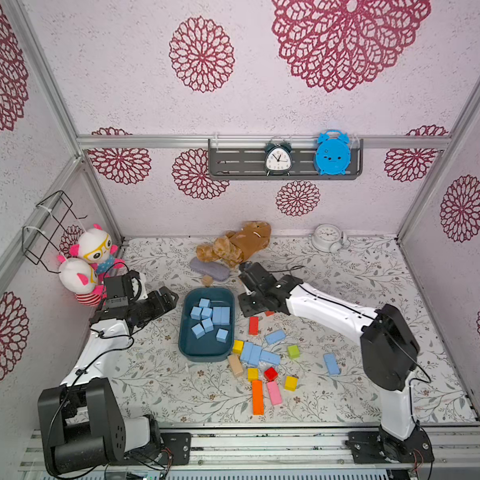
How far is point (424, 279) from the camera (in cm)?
113.8
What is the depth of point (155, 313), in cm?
78.6
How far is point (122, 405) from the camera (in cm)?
83.1
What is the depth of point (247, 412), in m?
0.81
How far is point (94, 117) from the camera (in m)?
0.90
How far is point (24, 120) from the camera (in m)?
0.75
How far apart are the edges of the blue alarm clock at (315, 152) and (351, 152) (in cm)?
10.9
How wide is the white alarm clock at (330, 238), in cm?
14.3
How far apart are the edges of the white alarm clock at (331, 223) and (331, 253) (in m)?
0.14
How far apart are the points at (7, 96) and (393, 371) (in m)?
1.01
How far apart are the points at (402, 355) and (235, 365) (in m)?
0.49
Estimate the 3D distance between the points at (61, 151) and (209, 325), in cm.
70.3
